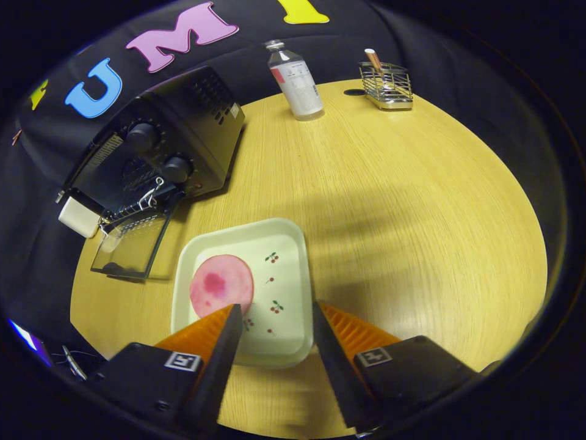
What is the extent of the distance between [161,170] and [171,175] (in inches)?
0.69

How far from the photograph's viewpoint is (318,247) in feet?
0.596

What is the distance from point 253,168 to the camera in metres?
0.284

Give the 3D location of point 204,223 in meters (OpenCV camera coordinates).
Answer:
(-0.120, 0.004, 0.252)

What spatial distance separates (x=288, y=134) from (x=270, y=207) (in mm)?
172

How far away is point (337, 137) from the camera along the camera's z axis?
268 mm

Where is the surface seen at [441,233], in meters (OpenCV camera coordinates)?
(0.140, 0.012, 0.148)

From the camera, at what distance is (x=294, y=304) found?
0.156 meters

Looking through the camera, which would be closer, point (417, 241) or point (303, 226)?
point (417, 241)

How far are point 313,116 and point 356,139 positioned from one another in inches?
4.60

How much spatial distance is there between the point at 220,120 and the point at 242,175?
11.4 cm

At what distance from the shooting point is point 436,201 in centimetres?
16.7

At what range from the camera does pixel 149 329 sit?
0.586 feet

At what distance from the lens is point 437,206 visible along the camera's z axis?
163mm

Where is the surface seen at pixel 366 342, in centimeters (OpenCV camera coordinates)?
(4.1, 7.3, 8.2)

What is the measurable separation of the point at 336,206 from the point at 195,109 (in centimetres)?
22.5

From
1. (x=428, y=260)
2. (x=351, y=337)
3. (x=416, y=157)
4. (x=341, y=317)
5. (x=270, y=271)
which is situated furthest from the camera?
(x=416, y=157)

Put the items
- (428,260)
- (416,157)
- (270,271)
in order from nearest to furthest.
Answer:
(428,260) → (270,271) → (416,157)

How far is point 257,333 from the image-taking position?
0.148 m

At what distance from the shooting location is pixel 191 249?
21.0cm

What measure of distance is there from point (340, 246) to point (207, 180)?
18.8 centimetres

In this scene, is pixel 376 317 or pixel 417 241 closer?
pixel 376 317
